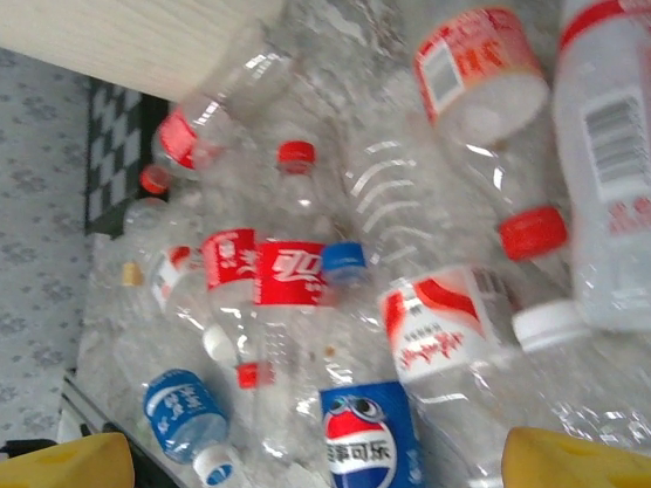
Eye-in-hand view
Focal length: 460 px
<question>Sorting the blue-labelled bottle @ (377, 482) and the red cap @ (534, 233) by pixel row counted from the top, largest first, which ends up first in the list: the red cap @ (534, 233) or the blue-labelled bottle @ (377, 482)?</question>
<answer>the blue-labelled bottle</answer>
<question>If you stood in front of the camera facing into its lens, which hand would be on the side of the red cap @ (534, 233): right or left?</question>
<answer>left</answer>
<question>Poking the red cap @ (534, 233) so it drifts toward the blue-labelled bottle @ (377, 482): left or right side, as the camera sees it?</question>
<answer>right</answer>
